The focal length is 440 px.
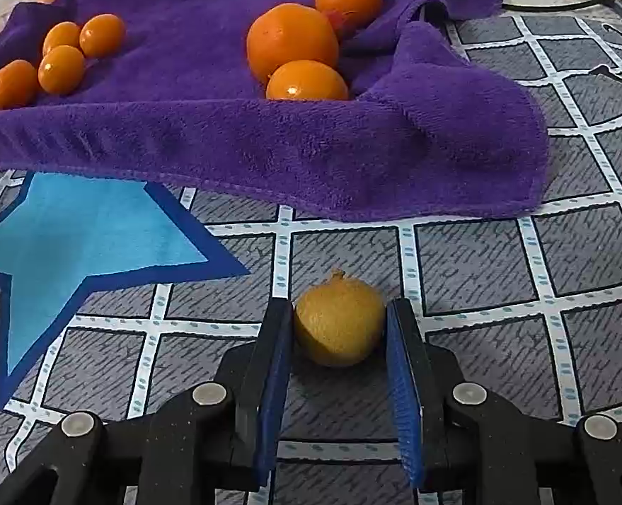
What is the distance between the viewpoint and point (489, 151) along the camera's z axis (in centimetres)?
13.2

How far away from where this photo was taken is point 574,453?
0.063 m

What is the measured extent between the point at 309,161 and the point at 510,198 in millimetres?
71

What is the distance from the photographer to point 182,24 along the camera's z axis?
270 millimetres

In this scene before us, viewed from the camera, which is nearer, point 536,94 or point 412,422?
point 412,422

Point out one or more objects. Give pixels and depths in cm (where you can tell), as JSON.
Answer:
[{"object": "small stem nub", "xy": [339, 274]}, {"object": "purple towel", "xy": [225, 144], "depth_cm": 15.3}]

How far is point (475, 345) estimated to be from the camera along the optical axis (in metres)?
0.118

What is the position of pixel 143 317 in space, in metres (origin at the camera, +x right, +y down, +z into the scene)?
(-0.058, 0.024, 0.144)

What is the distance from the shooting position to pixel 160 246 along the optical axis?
0.528 feet

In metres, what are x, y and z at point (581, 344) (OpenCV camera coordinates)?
(0.078, 0.029, 0.109)

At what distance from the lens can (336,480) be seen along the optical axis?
0.103 m

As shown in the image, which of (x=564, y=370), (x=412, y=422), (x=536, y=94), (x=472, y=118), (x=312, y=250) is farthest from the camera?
(x=536, y=94)

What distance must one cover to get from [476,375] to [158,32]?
0.290 metres

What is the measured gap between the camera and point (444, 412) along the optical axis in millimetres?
77

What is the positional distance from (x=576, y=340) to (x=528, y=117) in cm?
7.5

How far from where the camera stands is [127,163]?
0.577 ft

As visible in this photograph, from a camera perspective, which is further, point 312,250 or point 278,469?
point 312,250
